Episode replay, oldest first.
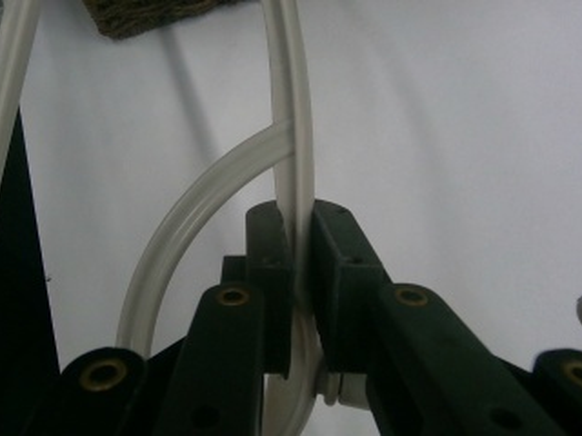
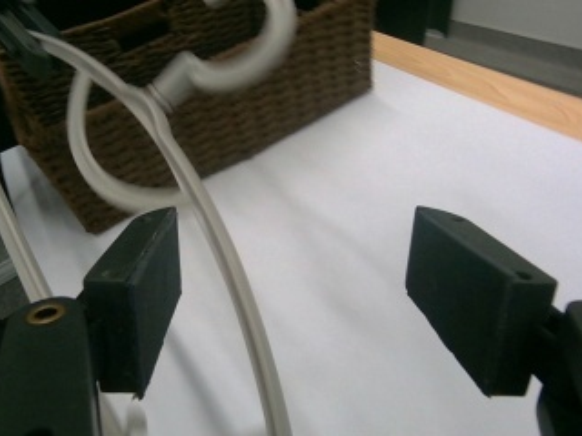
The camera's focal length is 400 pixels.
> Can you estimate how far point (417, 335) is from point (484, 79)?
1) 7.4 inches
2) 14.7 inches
2) 14.7 inches
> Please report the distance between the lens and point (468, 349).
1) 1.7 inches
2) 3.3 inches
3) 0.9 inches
2) 3.3 inches
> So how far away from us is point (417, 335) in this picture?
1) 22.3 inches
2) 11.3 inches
2) 11.3 inches
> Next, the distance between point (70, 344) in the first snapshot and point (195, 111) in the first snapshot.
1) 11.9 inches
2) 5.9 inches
2) 5.9 inches
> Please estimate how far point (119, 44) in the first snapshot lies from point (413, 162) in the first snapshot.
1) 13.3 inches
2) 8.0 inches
2) 8.0 inches
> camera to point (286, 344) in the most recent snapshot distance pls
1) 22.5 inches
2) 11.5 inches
2) 11.5 inches
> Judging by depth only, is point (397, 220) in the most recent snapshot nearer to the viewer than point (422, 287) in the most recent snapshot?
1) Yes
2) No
2) No
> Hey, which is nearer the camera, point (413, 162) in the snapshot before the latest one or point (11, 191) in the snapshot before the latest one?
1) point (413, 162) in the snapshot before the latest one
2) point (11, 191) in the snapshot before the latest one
1) point (413, 162) in the snapshot before the latest one
